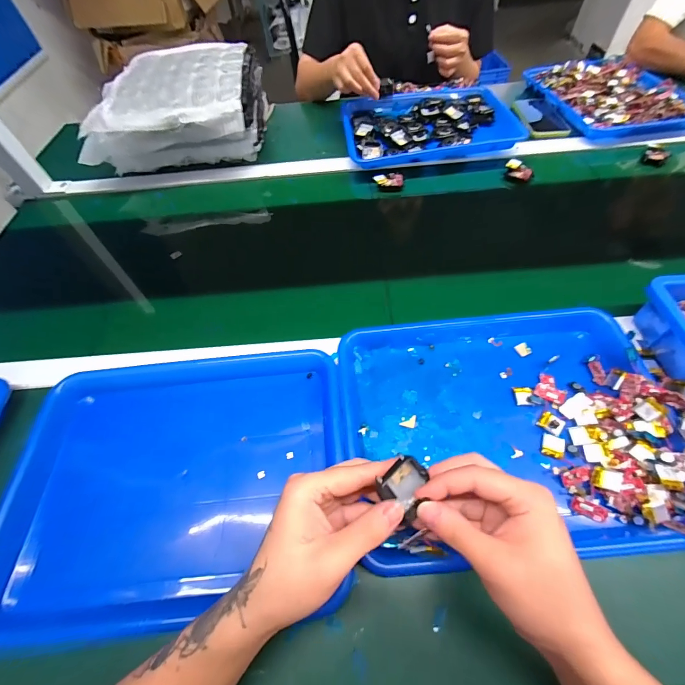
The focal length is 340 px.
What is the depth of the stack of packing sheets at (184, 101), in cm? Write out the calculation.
Edges: (80, 125), (268, 106)
Actual size ≈ 39.4 cm
Size in the image = √((268 − 80)² + (125 − 106)²) = 189 px
Distance from the camera = focal length × actual size ÷ size in the image = 340 × 39.4 ÷ 189 = 70.9 cm
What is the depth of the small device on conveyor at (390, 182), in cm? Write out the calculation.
Edges: (372, 181), (403, 179)
Actual size ≈ 5.8 cm
Size in the image = √((403 − 372)² + (181 − 179)²) = 31 px
Distance from the camera = focal length × actual size ÷ size in the image = 340 × 5.8 ÷ 31 = 63.6 cm
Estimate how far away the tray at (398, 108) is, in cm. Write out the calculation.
Edges: (345, 136), (517, 117)
Actual size ≈ 34.9 cm
Size in the image = √((517 − 345)² + (136 − 117)²) = 173 px
Distance from the camera = focal length × actual size ÷ size in the image = 340 × 34.9 ÷ 173 = 68.6 cm
